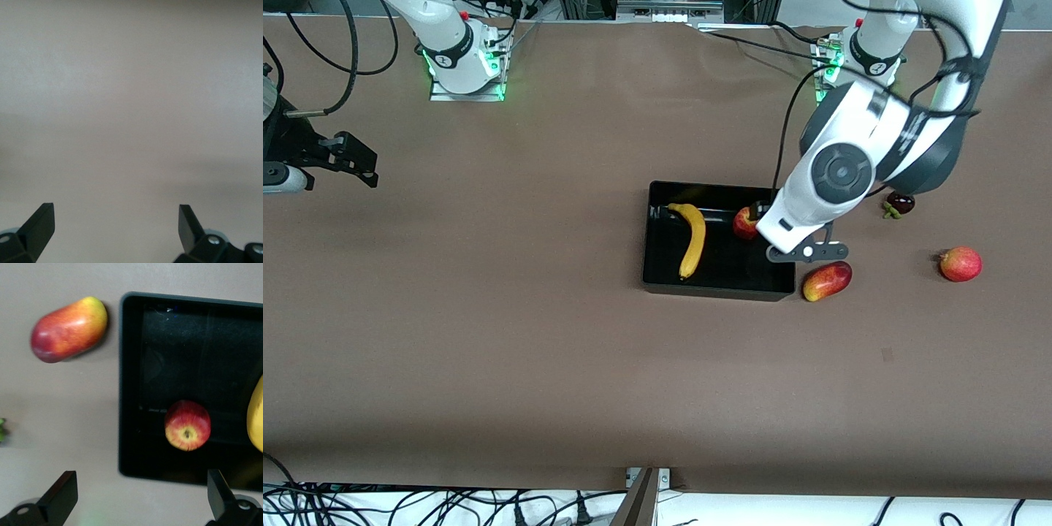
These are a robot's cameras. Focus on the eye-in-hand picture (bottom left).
the small round red apple at [188, 424] approach depth from the fingertips: 149 mm
the small round red apple at [188, 424] side relative to gripper (left/right): right
